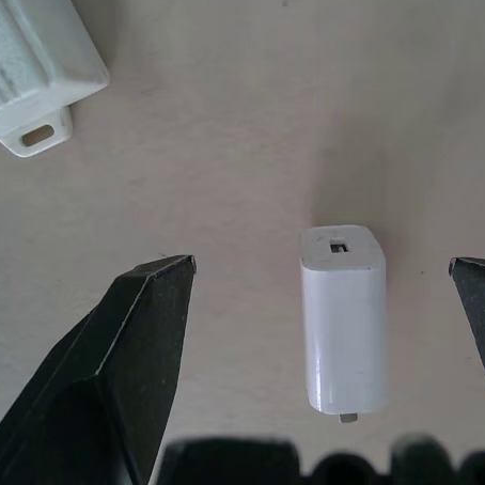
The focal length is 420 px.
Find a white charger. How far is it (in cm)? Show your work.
Pixel: (343, 257)
Edge pixels: (341, 225), (348, 421)
Apparent size = √((348 − 341)² + (421 − 225)²) = 196 px
Real size ≈ 6.0 cm
Depth = focal length × real size / apparent size = 420 × 6.0 / 196 = 12.9 cm
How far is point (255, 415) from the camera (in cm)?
16.1
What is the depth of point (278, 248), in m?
0.145
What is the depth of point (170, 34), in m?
0.122
